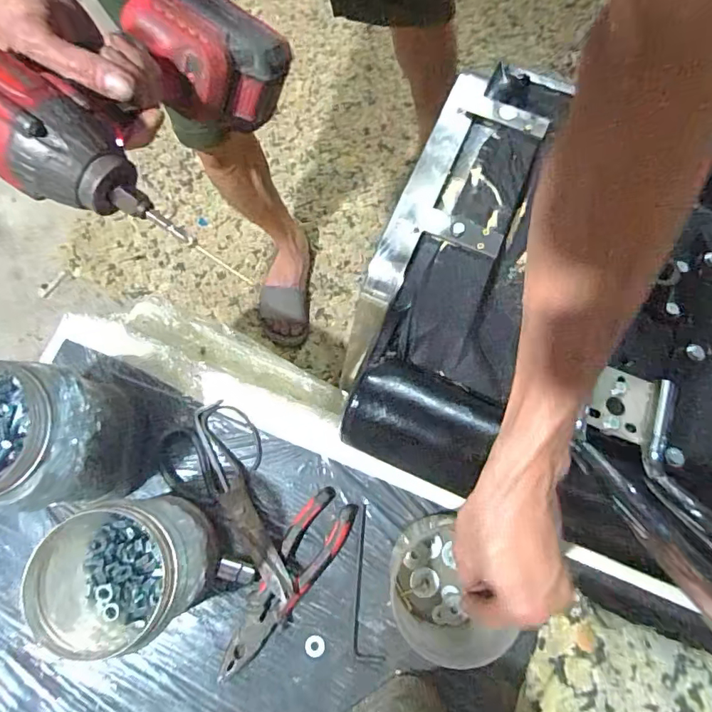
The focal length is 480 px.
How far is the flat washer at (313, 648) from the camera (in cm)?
48.8
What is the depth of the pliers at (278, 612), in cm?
49.3
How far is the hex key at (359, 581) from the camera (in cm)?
50.5
